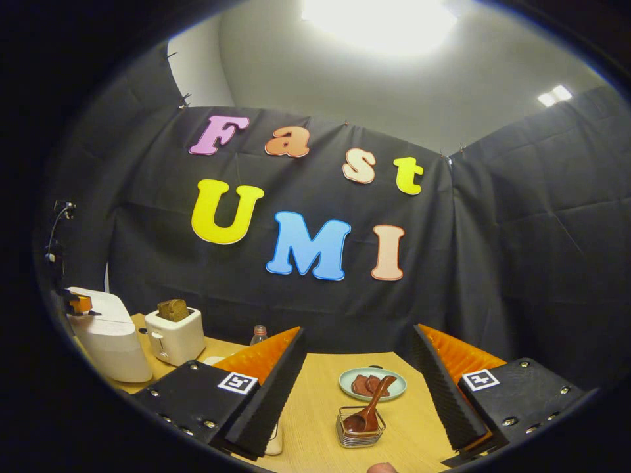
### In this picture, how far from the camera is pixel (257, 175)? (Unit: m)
Estimated at 0.944 meters.

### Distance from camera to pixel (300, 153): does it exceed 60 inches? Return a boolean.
False

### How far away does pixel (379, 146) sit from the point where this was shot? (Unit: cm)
Maybe 108.2 centimeters.

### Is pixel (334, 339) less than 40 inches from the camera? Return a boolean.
True

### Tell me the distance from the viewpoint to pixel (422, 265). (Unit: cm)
About 92.5 centimeters from the camera.

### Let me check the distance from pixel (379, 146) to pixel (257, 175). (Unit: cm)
Around 70.1 centimeters, point to point.

